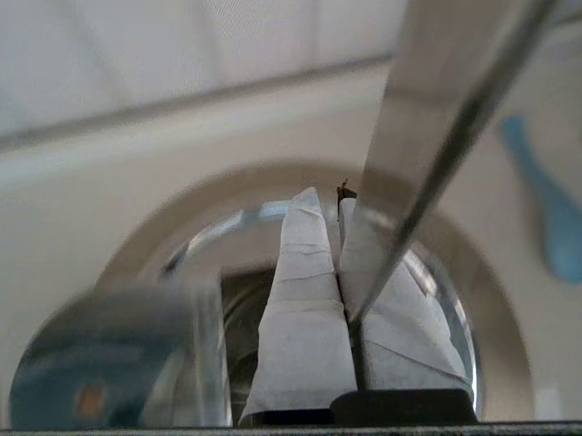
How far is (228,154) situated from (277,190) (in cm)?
5.4

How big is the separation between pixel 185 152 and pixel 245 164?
0.052m

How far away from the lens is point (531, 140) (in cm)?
32.7

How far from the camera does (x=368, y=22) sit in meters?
0.298

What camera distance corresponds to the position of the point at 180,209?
307 millimetres

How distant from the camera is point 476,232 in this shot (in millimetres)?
300

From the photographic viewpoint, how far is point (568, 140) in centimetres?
32.4

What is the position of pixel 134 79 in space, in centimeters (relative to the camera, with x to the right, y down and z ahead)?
(-11.8, -10.4, 29.5)

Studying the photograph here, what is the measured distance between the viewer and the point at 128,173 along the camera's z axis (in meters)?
0.323

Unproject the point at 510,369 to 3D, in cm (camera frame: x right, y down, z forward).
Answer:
(15.0, 10.4, 26.0)

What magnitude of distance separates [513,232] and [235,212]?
21.6cm

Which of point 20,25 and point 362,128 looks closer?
point 20,25

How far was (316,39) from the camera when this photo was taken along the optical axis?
11.86 inches

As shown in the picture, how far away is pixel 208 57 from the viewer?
0.292 m

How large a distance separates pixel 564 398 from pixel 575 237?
0.381ft

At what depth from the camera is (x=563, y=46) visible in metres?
0.349

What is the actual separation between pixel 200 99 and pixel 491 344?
287 millimetres

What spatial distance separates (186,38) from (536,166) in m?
0.293

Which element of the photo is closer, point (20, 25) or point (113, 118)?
point (20, 25)

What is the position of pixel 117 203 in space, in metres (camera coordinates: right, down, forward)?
(-0.138, -0.011, 0.314)
